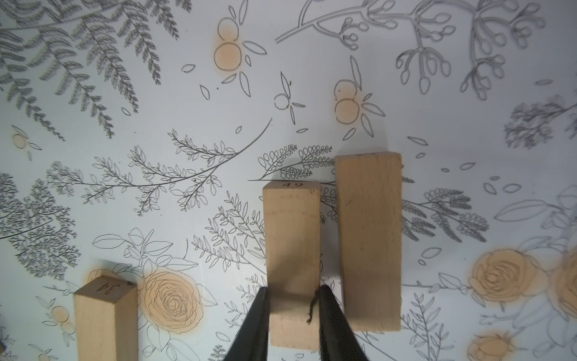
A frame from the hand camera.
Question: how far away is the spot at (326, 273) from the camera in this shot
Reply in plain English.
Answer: The spot at (326, 273) has a depth from the camera of 10.8 cm.

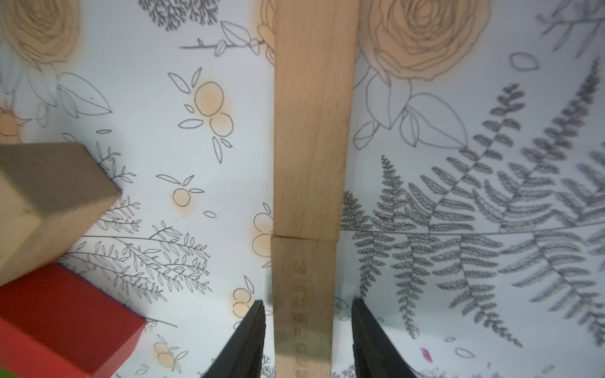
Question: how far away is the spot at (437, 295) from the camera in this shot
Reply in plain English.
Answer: The spot at (437, 295) has a depth from the camera of 9.2 cm.

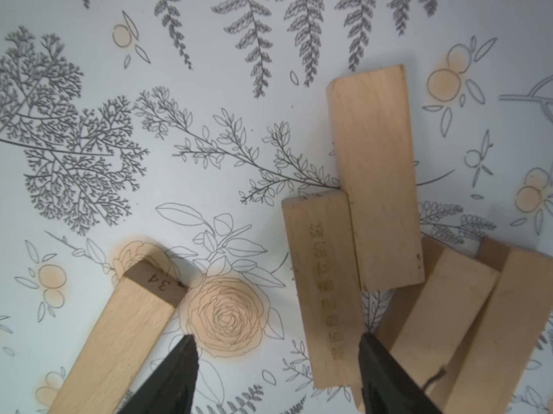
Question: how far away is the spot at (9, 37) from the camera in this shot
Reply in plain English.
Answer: The spot at (9, 37) has a depth from the camera of 10.1 cm.

